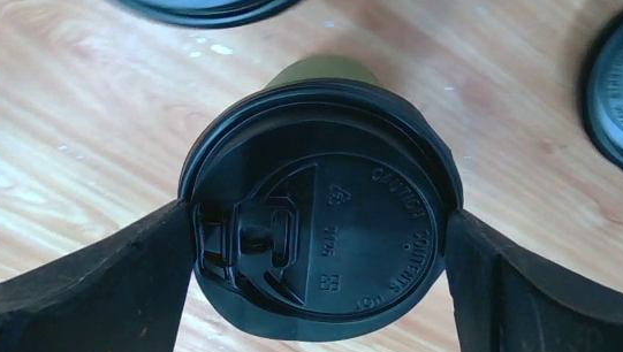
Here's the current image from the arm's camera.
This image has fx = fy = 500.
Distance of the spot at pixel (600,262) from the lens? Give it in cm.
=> I'd estimate 28.4 cm.
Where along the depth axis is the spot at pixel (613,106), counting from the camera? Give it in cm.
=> Around 22.5 cm.
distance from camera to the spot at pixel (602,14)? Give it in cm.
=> About 22.7 cm from the camera.
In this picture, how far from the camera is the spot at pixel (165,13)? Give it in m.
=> About 0.129 m from the camera.
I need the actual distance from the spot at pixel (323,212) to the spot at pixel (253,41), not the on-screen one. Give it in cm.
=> Around 12.9 cm, point to point.
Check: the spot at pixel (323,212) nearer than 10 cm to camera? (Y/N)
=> N
